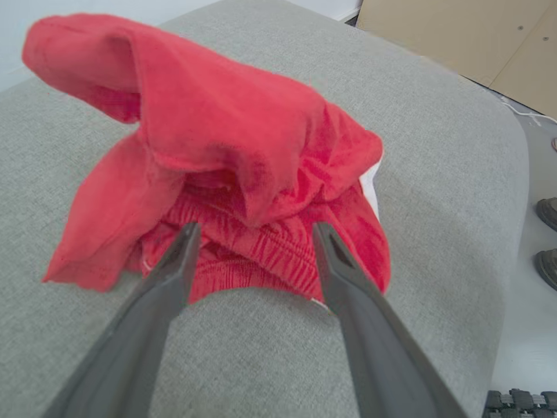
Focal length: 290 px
**How far off is point x=243, y=392 from whoever took this picture? (Unit: centimetres) Tell me briefly.**
Roughly 14.1 cm.

**How far off is point x=35, y=348 from whoever took this picture? (Unit: centimetres) Tell me briefly.**
Roughly 12.9 cm.

**How far off is point x=327, y=400 from whoever took this picture? (Unit: centimetres) Tell me briefly.**
Roughly 14.9 cm.

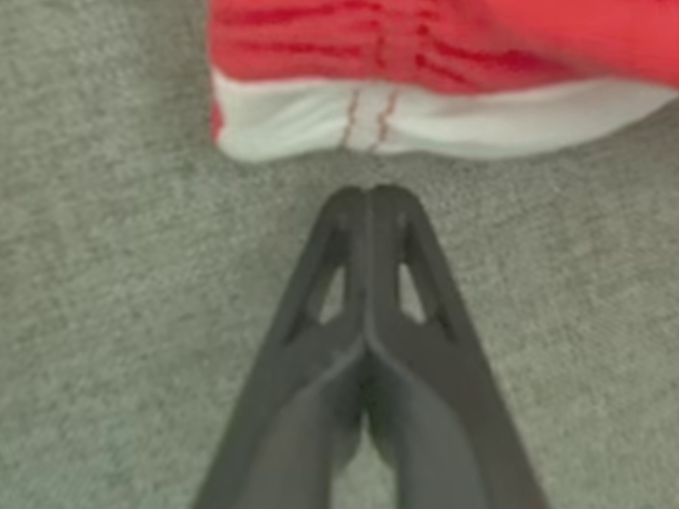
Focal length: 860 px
**How far off is point x=135, y=225 from whoever took this picture? (Unit: centimetres) Tell me briefly.**
Roughly 9.4 cm.

**How far off is point x=590, y=209 from whoever took this picture? (Unit: centimetres) Tell me briefly.**
Roughly 11.0 cm.

**How far off is point x=174, y=485 from whoever took this picture? (Unit: centimetres) Tell me briefly.**
Roughly 9.9 cm.

